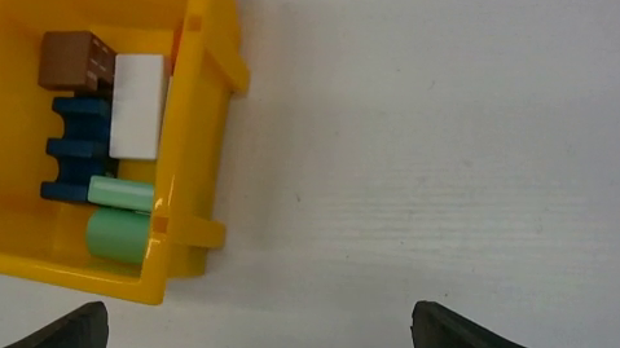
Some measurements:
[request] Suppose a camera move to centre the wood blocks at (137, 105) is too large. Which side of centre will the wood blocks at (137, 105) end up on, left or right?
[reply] right
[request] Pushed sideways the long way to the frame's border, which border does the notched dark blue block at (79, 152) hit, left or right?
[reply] right
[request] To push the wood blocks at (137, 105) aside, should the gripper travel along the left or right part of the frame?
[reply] left
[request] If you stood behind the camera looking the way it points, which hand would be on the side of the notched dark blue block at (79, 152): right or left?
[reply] left
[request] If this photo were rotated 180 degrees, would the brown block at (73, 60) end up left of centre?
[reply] no
